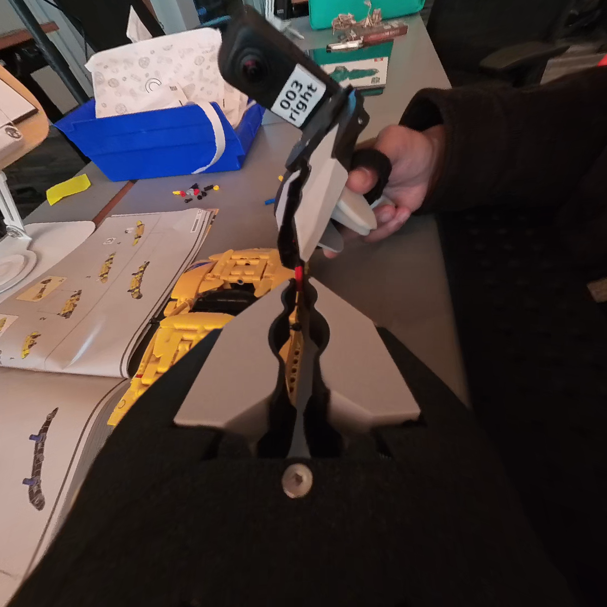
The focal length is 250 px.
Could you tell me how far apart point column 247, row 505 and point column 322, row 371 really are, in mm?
39 mm
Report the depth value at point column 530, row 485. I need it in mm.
144 mm
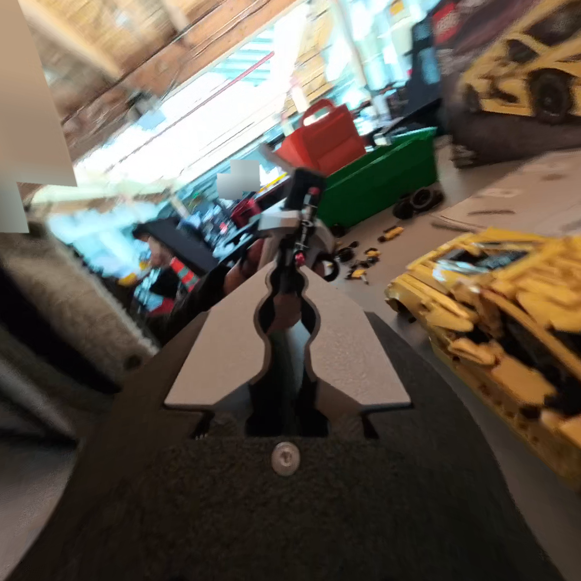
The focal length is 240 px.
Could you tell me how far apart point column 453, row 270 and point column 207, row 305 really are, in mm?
287 mm
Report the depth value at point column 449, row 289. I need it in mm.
181 mm
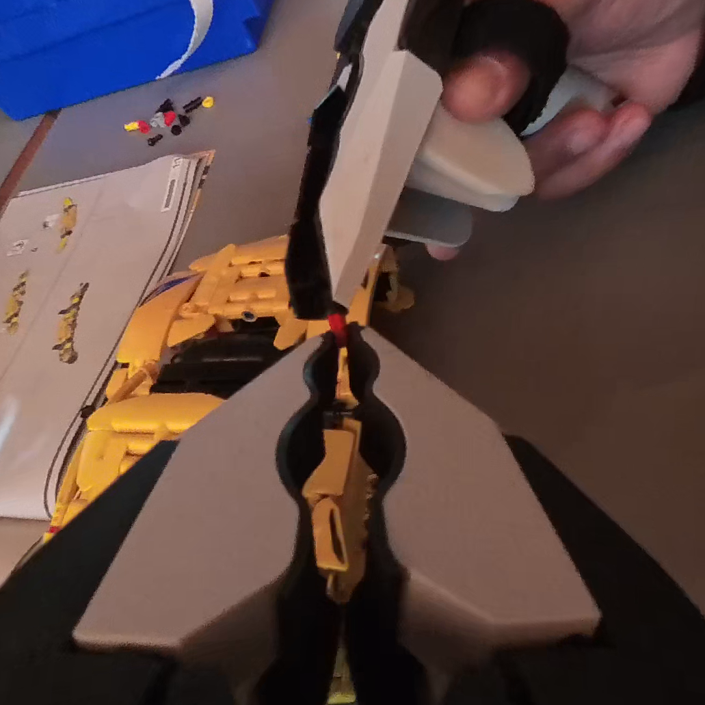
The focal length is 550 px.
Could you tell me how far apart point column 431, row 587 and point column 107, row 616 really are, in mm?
40 mm
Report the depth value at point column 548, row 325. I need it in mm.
232 mm
